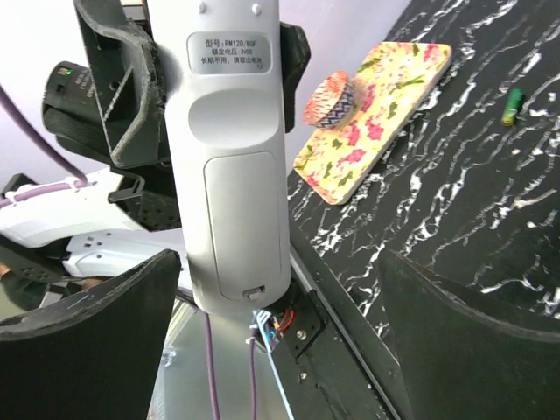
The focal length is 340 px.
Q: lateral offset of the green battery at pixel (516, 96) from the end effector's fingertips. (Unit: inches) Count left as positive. -10.6
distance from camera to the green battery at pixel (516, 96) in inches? 15.3
